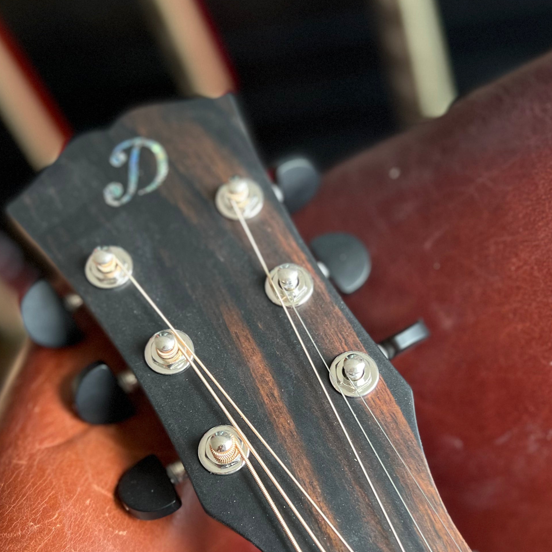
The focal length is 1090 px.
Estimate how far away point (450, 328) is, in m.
0.315
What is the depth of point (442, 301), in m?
0.315
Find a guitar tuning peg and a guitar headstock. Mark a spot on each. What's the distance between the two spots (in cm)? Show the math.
Guitar tuning peg: at (49, 316), depth ≈ 30.9 cm
Guitar headstock: at (243, 351), depth ≈ 29.4 cm
Difference in the image plane ≈ 5.7 cm
Depth difference = 30.9 - 29.4 = 1.5 cm
Straight-line distance = sqrt(difference in the image plane^2 + depth difference^2) = sqrt(5.7^2 + 1.5^2) = 5.9 cm
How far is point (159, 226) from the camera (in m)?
0.309
